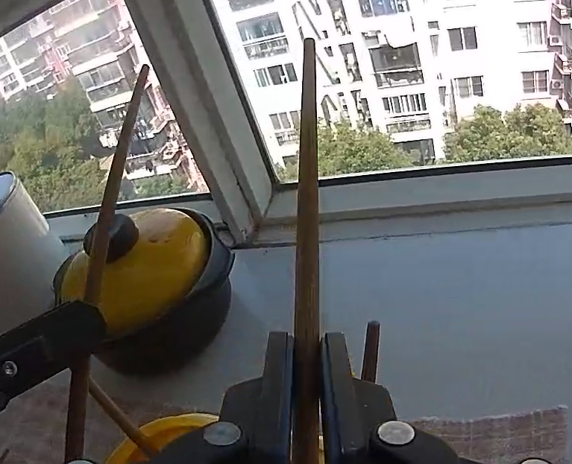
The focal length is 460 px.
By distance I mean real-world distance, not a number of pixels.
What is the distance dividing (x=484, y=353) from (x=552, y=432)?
8.6 cm

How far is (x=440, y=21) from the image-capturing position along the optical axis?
0.35m

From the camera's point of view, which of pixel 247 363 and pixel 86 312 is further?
pixel 247 363

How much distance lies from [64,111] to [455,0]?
46.0cm

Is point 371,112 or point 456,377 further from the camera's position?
point 371,112

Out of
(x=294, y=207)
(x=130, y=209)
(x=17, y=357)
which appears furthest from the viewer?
(x=130, y=209)

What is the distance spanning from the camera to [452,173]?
1.465ft

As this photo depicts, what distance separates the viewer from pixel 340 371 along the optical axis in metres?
0.10

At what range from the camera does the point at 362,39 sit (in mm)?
382

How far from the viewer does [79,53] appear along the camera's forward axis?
0.45 metres

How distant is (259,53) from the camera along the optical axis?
413mm

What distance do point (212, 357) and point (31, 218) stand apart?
0.928 ft

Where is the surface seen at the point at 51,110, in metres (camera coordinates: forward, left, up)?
(0.520, 0.302, 0.154)

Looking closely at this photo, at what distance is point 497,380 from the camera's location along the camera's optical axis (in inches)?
11.48

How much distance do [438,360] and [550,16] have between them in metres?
0.31

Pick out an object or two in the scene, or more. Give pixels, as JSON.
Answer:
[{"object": "window", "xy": [518, 19]}]

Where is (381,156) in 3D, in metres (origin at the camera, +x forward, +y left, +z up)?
(0.462, -0.098, 0.077)

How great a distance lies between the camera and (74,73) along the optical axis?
47.1cm
